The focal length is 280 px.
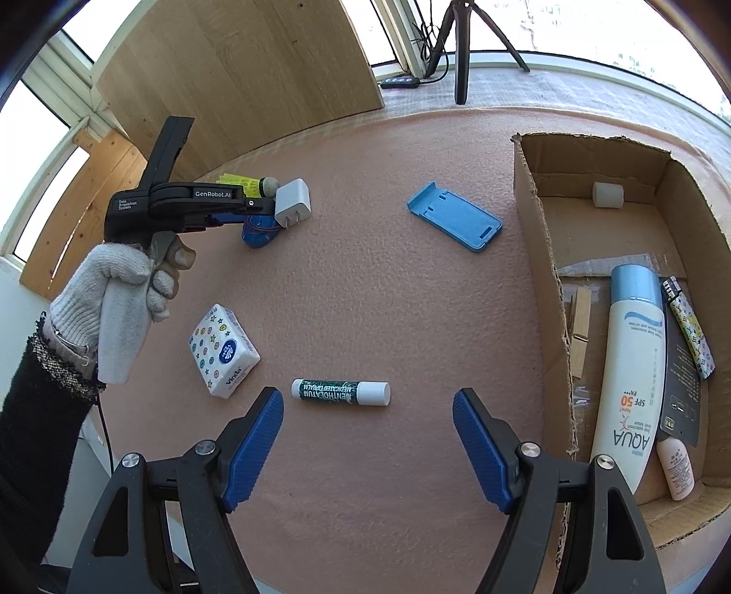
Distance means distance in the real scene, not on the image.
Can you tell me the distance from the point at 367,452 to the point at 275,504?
0.094 metres

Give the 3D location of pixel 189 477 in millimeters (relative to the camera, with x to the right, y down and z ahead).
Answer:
(-48, 44, 56)

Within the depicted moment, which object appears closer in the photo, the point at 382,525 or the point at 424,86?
the point at 382,525

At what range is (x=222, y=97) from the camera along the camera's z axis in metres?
0.323

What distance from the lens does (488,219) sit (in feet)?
0.656

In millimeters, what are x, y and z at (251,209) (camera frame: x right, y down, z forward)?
(-113, -105, 246)

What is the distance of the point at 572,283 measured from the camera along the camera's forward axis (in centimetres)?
15.8

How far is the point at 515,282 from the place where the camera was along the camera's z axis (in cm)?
18.0

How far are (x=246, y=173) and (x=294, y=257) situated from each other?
0.257 meters

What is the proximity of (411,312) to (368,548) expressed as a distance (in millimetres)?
174

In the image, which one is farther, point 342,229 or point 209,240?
point 209,240

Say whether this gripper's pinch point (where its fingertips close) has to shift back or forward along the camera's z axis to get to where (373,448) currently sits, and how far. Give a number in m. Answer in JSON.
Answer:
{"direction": "forward", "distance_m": 0.045}

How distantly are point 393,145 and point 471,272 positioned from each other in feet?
0.627

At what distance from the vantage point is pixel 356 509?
6.32 inches

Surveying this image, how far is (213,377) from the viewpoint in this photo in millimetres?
211

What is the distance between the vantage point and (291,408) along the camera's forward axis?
20.7 cm

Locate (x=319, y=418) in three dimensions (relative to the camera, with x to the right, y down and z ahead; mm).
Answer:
(-35, 75, 196)

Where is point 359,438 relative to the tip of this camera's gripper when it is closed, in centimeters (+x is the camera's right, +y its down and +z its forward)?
(-0.6, 4.6, 5.1)

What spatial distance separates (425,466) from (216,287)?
0.946 feet

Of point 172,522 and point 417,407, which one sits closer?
point 417,407

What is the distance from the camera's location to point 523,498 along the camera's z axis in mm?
52

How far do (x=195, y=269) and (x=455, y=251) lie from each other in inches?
13.08

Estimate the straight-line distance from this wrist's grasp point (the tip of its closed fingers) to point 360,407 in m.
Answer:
0.065

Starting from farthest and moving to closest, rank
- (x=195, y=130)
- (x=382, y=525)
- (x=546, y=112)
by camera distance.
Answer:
(x=195, y=130) > (x=546, y=112) > (x=382, y=525)

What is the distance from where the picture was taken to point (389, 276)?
21.9 centimetres

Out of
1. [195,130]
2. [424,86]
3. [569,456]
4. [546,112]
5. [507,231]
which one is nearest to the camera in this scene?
[569,456]

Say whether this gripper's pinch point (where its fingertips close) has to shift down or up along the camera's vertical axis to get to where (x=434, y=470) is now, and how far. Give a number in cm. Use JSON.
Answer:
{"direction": "down", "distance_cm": 6.0}
